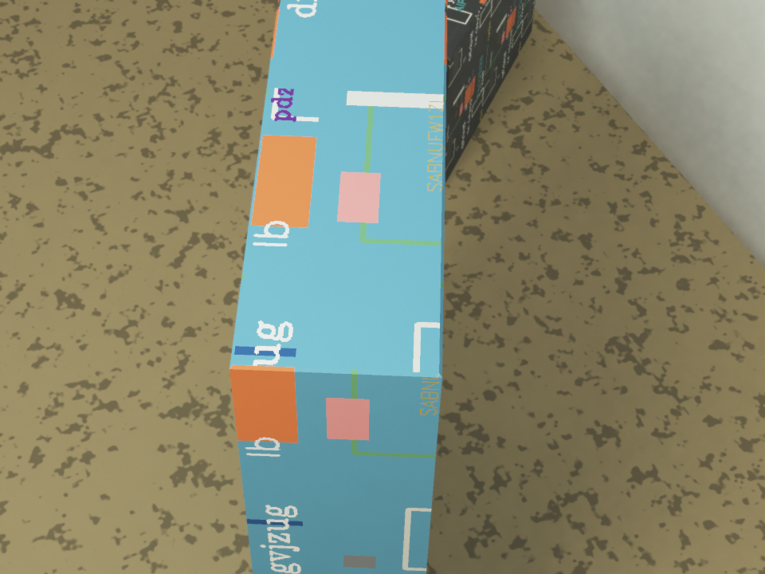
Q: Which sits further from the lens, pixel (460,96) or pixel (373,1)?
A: Pixel (460,96)
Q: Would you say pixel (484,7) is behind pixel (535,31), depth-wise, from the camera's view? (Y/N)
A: N
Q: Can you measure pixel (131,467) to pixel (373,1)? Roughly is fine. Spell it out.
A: Three hundred forty millimetres
